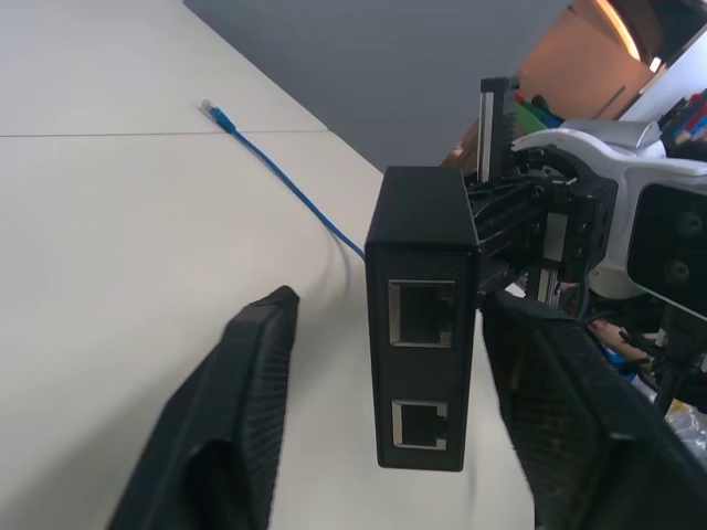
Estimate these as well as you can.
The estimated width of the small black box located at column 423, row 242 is 2.2 cm.
